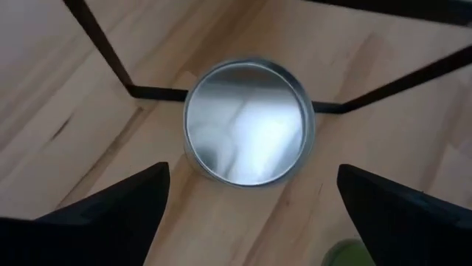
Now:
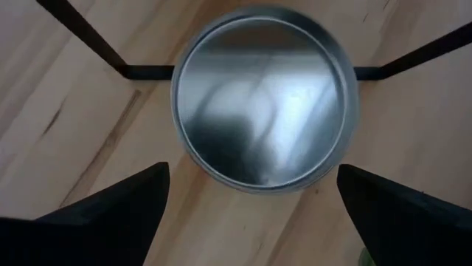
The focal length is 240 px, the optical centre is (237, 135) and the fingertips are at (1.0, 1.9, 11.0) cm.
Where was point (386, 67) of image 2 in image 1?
[346, 104]
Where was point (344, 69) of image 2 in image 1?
[306, 104]
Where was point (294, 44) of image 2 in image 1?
[273, 84]
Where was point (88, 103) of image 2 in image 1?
[95, 116]
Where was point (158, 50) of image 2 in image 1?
[163, 75]
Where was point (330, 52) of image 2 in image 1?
[297, 92]
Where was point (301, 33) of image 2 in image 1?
[278, 77]
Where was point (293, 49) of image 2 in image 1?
[272, 88]
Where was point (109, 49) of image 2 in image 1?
[122, 70]
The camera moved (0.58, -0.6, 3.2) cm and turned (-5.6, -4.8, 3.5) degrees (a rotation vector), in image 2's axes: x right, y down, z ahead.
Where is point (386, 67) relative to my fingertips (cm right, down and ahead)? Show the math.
Match in image 1: (346, 104)
Lens distortion: small, but the point shifts too little to triangulate reliably
Estimated depth ≈ 18.8 cm
Right of the camera ≈ 11.9 cm
Down from the camera ≈ -5.4 cm
From the fingertips = (right, down, depth) − fingertips = (11.9, -5.4, 18.8) − (1.0, 1.9, 11.0) = (10.9, -7.3, 7.8) cm
Between the fingers? no
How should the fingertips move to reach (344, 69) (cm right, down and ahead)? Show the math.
Match in image 1: (306, 104)
Lens distortion: small
Corrected for the turn = (306, 104) rotated by (5.6, 4.8, -3.5) degrees = (327, 74)
Parallax in x = 327 − 344 = -17 px
Pixels from centre = 327 − 237 = 90 px
Depth = (focal length × move right − pixels from centre × move ahead) ÷ parallax = (240 × 0.58 − 90 × 3.2) ÷ (-17) = (139.2 − 288) ÷ (-17) = -148.8 ÷ (-17) = 8.8 cm
Right of the camera = (x − centre x) × depth ÷ focal length = (344 − 237) × 8.8 ÷ 240 = 3.9 cm
Down from the camera = (y − centre y) × depth ÷ focal length = (69 − 135) × 8.8 ÷ 240 = -2.4 cm
From the fingertips = (right, down, depth) − fingertips = (3.9, -2.4, 8.8) − (1.0, 1.9, 11.0) = (2.9, -4.3, -2.2) cm
Between the fingers? no
